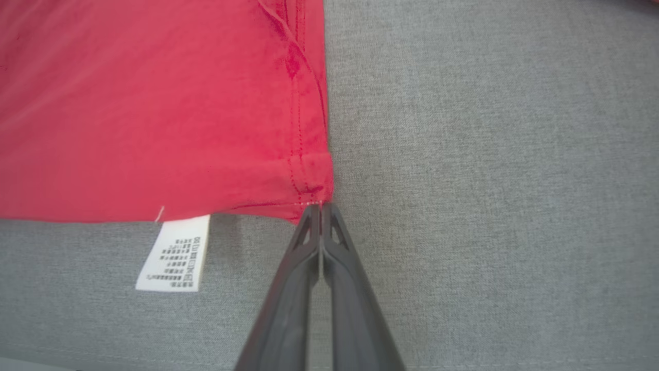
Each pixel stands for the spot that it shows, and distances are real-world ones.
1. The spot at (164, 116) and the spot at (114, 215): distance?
approx. 6.5 centimetres
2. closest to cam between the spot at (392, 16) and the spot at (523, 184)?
the spot at (523, 184)
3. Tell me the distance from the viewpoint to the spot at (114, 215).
approx. 14.2 centimetres
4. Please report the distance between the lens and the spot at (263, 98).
approx. 14.4 centimetres
